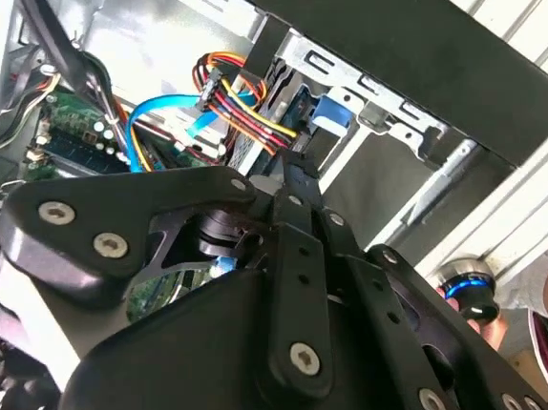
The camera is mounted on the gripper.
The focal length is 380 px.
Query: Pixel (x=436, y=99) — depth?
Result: about 15.4 cm
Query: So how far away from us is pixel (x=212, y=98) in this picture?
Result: about 17.4 cm
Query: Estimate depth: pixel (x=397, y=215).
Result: about 19.4 cm
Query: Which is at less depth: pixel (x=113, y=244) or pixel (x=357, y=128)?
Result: pixel (x=113, y=244)
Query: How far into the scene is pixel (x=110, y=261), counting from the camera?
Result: about 6.7 cm
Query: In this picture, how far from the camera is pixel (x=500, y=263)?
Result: about 44.9 cm
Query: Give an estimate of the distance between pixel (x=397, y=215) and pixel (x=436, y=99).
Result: about 6.3 cm
